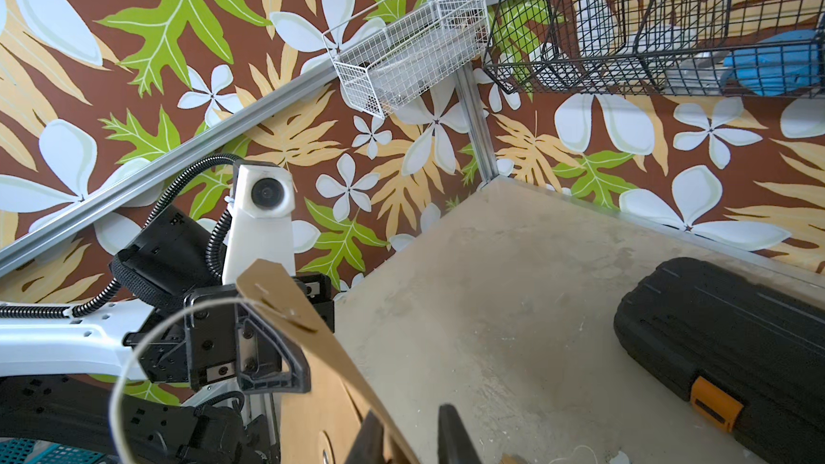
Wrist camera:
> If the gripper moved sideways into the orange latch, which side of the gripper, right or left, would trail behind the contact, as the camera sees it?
left
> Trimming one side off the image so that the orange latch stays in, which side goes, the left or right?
left
